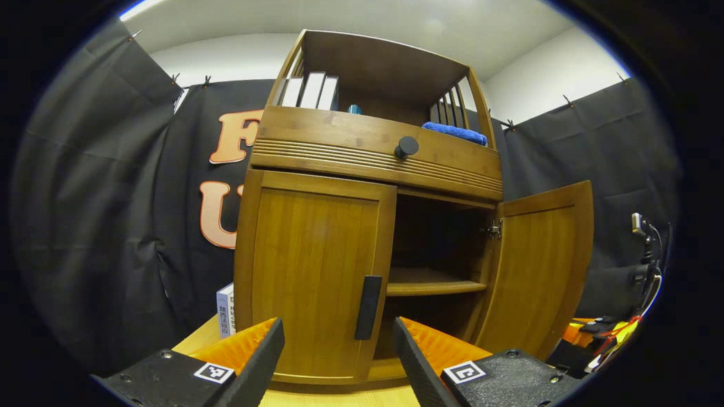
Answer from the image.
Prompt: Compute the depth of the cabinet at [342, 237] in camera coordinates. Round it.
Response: 37 cm

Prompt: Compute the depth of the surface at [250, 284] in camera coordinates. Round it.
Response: 31 cm

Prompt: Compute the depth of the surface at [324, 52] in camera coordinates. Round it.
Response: 56 cm

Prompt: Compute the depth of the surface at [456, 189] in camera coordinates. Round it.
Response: 42 cm

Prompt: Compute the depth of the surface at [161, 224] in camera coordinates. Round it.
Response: 69 cm

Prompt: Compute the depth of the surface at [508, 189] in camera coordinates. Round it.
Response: 102 cm

